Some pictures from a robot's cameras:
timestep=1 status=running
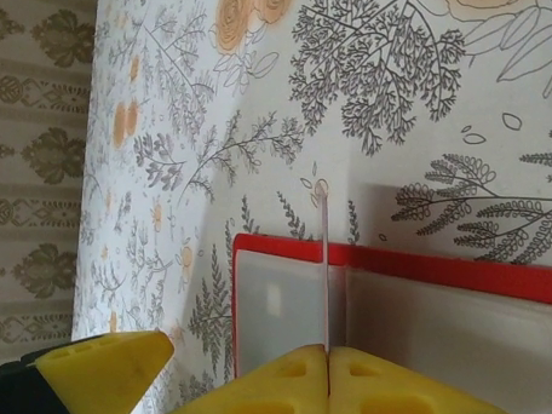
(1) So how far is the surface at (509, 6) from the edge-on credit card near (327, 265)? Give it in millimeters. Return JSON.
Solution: {"answer_mm": 84}
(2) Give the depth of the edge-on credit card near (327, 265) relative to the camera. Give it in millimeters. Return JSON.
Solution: {"answer_mm": 143}
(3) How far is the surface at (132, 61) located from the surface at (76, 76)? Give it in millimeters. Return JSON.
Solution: {"answer_mm": 255}
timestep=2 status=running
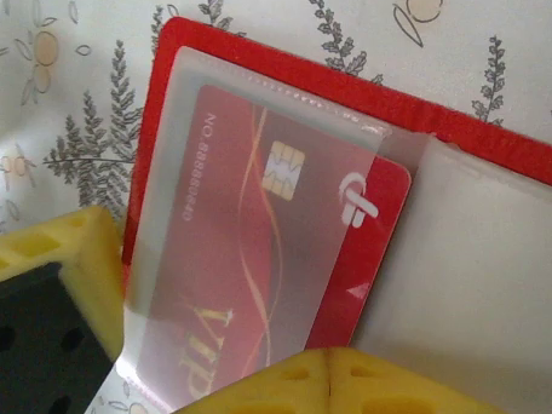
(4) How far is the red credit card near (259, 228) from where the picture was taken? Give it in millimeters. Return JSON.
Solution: {"answer_mm": 111}
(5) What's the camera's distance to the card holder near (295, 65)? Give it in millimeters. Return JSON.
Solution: {"answer_mm": 105}
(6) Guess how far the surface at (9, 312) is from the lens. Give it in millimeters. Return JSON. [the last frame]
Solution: {"answer_mm": 101}
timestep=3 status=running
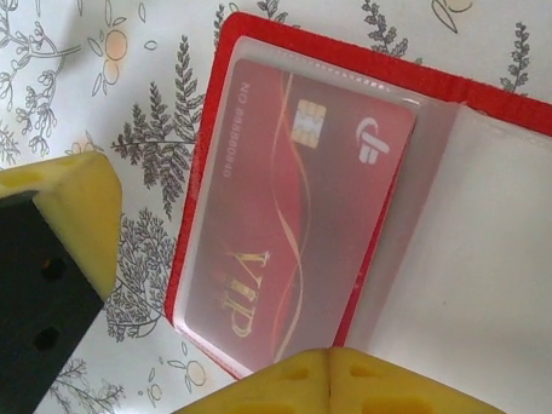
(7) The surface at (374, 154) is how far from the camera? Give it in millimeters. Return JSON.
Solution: {"answer_mm": 114}
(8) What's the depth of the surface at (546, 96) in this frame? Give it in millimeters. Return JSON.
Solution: {"answer_mm": 94}
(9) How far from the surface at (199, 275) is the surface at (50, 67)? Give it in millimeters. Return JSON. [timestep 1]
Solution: {"answer_mm": 452}
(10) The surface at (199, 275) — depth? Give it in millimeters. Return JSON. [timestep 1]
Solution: {"answer_mm": 248}
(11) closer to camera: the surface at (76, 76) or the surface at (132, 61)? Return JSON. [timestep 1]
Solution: {"answer": "surface at (132, 61)"}
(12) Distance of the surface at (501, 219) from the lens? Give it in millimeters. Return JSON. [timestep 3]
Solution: {"answer_mm": 99}
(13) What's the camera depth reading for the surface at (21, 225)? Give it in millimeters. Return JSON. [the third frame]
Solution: {"answer_mm": 109}
